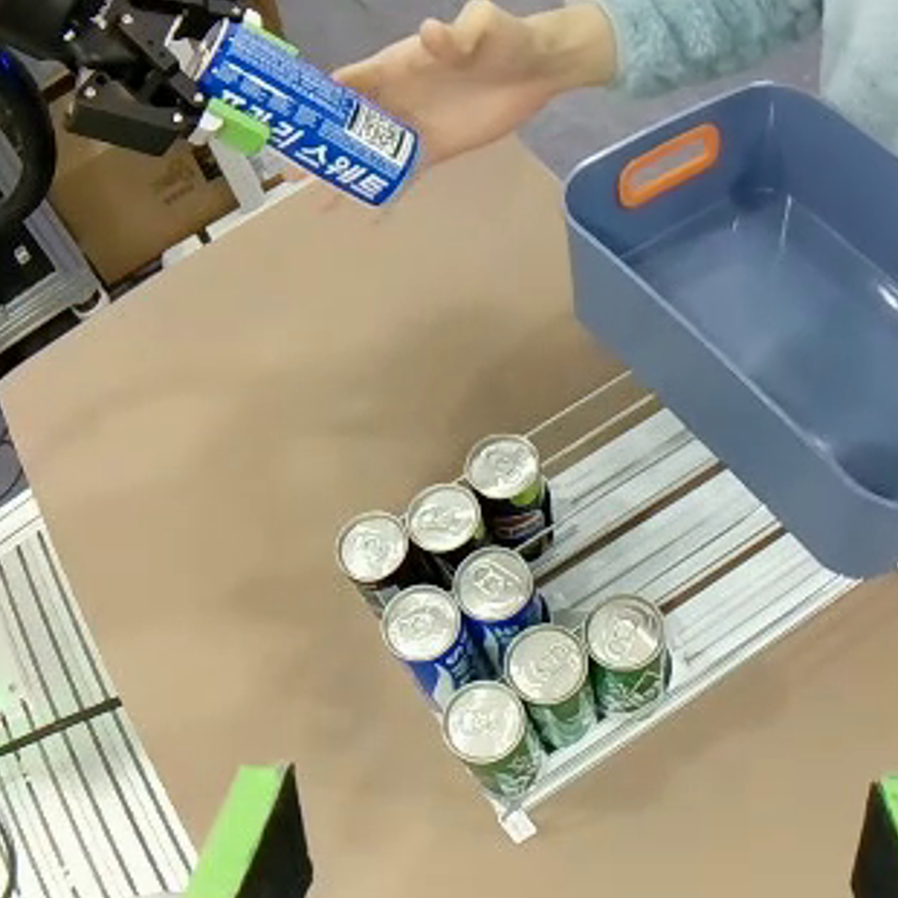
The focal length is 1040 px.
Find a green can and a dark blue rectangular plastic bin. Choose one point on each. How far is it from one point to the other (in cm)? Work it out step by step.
Green can: pixel (627, 632), depth ≈ 64.5 cm
Dark blue rectangular plastic bin: pixel (838, 328), depth ≈ 61.4 cm
Difference in the image plane ≈ 22.7 cm
Depth difference = 64.5 - 61.4 = 3.1 cm
Total distance = sqrt(difference in the image plane^2 + depth difference^2) = sqrt(22.7^2 + 3.1^2) = 22.9 cm
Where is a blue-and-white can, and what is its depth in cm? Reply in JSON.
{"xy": [328, 131], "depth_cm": 51.9}
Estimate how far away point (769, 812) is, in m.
0.720
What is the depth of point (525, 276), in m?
0.955
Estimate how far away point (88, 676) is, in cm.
96.7
